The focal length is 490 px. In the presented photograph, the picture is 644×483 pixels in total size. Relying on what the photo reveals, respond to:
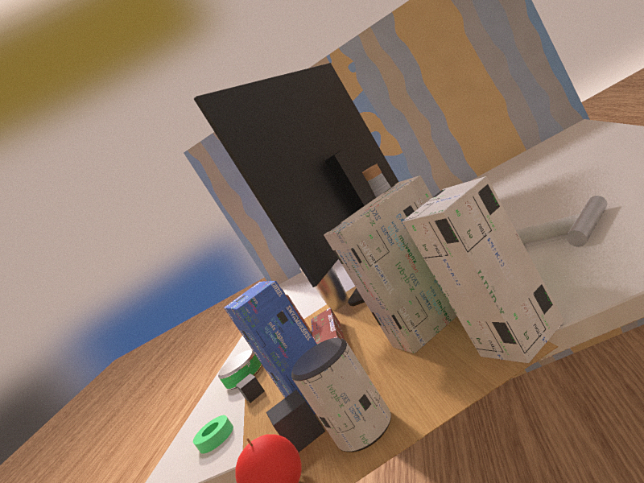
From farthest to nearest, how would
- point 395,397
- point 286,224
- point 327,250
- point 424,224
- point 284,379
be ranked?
point 327,250, point 286,224, point 284,379, point 395,397, point 424,224

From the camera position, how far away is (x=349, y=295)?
1074 millimetres

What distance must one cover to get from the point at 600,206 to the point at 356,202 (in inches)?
17.08

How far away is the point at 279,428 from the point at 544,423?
101.1cm

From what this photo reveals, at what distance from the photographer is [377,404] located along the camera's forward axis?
551 millimetres

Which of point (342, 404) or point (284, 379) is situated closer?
point (342, 404)

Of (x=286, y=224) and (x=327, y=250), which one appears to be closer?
(x=286, y=224)

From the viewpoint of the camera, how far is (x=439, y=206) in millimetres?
515

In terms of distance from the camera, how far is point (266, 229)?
5.110 ft

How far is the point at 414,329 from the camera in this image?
2.224 feet

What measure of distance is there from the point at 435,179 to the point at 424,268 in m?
0.798

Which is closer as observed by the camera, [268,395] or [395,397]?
[395,397]

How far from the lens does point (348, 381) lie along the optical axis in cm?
53.3

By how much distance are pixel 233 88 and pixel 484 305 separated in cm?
54.8

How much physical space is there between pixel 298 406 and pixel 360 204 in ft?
1.578

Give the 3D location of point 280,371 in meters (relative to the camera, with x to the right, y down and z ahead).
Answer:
(-0.056, 0.176, 0.663)

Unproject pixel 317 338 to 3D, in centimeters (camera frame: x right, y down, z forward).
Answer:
(-0.8, 16.5, 83.1)

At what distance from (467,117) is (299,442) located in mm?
1061

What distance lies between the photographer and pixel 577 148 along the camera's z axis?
1120 mm

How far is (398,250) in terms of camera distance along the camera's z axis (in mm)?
675

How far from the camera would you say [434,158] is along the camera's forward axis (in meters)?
1.417

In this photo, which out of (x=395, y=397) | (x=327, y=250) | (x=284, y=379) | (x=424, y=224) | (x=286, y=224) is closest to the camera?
(x=424, y=224)

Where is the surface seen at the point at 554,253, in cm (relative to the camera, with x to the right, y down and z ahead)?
(34.0, 1.8, 71.6)
